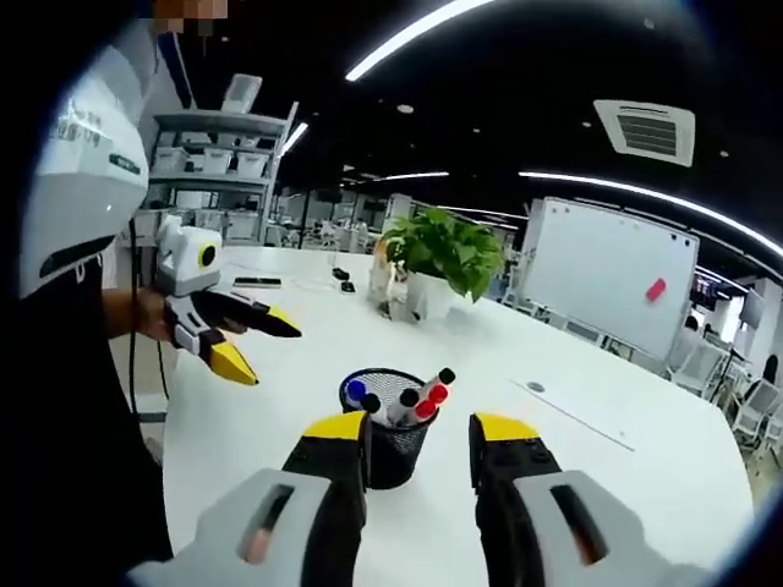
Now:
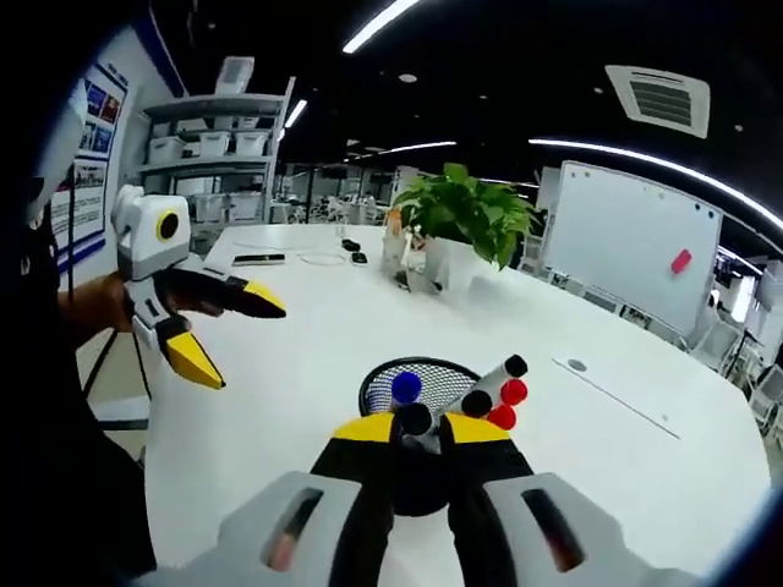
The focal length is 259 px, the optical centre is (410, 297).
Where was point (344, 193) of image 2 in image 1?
[337, 218]
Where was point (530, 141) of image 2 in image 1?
[520, 173]
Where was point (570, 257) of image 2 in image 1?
[551, 289]
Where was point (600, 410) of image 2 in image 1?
[551, 424]
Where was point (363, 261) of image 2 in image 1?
[351, 290]
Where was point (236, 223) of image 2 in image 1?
[233, 242]
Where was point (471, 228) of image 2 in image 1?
[446, 265]
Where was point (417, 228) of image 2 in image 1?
[401, 262]
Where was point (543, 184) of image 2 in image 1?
[532, 215]
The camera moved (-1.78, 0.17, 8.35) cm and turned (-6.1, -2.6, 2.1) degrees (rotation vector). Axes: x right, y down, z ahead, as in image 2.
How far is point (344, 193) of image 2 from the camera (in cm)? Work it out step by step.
Match in image 1: (337, 218)
Lens distortion: too large to triangulate
Estimated depth ≈ 512.4 cm
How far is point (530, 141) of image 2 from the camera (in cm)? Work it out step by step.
Match in image 1: (520, 173)
Lens distortion: too large to triangulate
Estimated depth ≈ 371.3 cm
